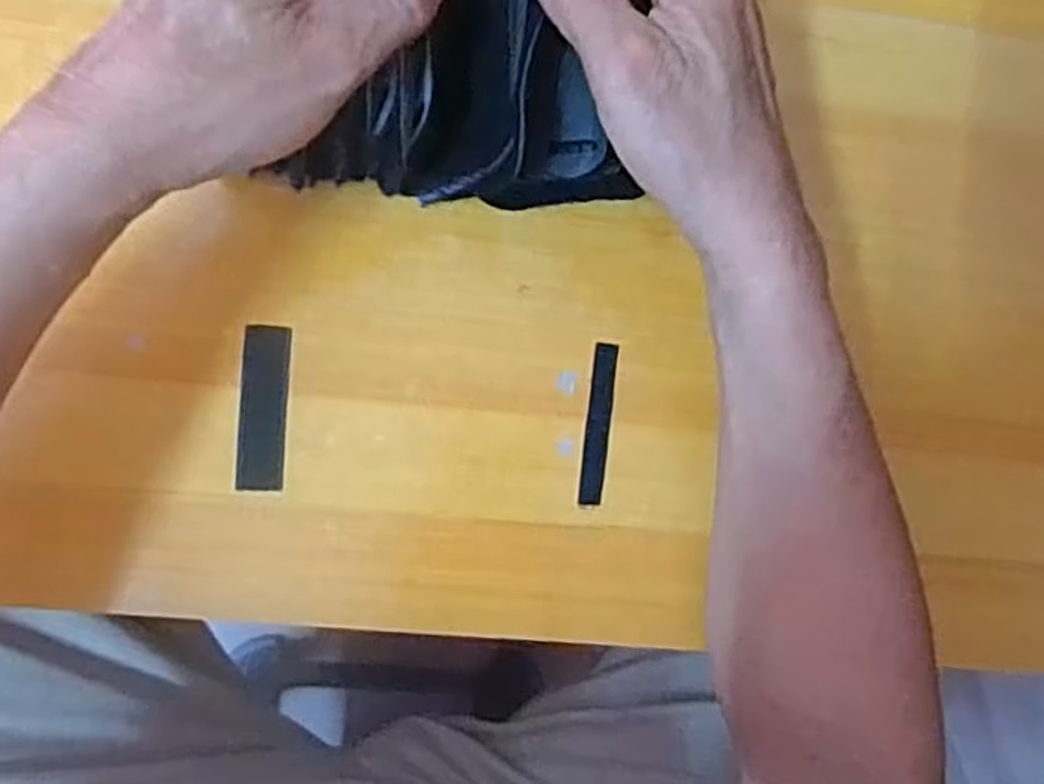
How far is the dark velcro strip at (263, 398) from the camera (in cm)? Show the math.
Opposite edges: (267, 325), (258, 493)
Physical span ≈ 7.2 cm
Apparent span = √((267 − 258)² + (493 − 325)²) = 168 px
Focal length ≈ 860 px
Depth = focal length × physical span / apparent span = 860 × 7.2 / 168 = 36.9 cm
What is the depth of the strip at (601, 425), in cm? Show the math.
Opposite edges: (606, 342), (588, 508)
Physical span ≈ 7.4 cm
Apparent span = √((606 − 588)² + (508 − 342)²) = 167 px
Depth = focal length × physical span / apparent span = 860 × 7.4 / 167 = 38.1 cm
